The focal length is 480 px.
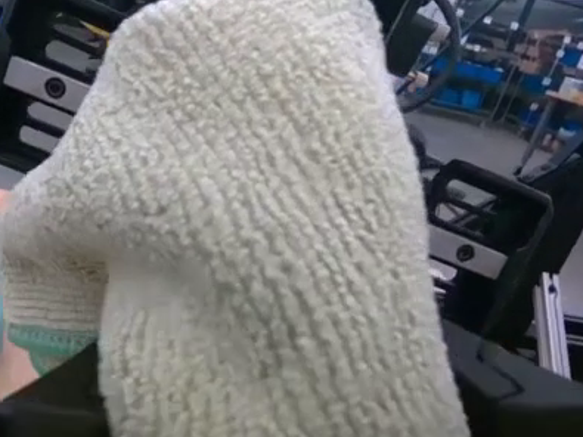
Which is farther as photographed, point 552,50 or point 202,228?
point 552,50

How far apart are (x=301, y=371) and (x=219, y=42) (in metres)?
0.043

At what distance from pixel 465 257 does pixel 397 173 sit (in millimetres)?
113

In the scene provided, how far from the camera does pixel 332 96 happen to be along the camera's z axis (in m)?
0.062

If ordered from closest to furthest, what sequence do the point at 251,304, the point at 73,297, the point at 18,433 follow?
1. the point at 18,433
2. the point at 251,304
3. the point at 73,297

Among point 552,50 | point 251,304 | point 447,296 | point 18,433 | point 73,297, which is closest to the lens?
point 18,433

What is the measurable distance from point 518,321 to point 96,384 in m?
0.606

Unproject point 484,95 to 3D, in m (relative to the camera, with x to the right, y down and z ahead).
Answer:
(1.567, -1.012, 4.144)

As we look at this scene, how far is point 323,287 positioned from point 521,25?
15.120ft

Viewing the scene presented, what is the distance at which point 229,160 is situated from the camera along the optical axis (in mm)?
60

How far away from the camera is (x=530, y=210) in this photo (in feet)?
0.539

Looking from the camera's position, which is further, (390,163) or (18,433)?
(390,163)

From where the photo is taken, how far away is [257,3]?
0.064m

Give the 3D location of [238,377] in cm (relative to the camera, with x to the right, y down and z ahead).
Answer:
(-0.6, 1.9, 5.5)

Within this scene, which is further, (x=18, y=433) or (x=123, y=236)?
(x=123, y=236)

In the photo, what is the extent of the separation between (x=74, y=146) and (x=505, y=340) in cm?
62.9

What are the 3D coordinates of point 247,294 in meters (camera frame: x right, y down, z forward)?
(-0.005, 0.009, 0.055)

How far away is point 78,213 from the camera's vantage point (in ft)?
0.203

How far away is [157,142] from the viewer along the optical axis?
0.061m

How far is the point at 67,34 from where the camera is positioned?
145mm

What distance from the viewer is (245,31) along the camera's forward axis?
2.47 inches

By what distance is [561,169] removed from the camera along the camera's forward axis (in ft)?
1.547

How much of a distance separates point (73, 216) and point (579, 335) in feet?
2.388
